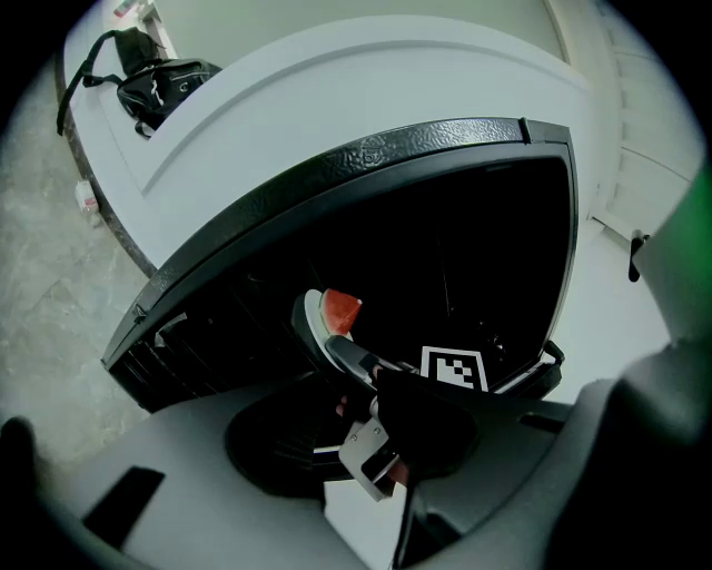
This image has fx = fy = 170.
Input: Is point (270, 187) less than 6 centimetres out from the lens? (Y/N)
Output: N.
Input: the camera and point (213, 252) less than 4 centimetres apart? (Y/N)
Output: N.
Input: Q: distance between point (257, 192) and point (480, 157)?
Output: About 13.6 centimetres.
Input: Along the viewing direction, how far away is point (480, 157)?
Output: About 7.4 centimetres.
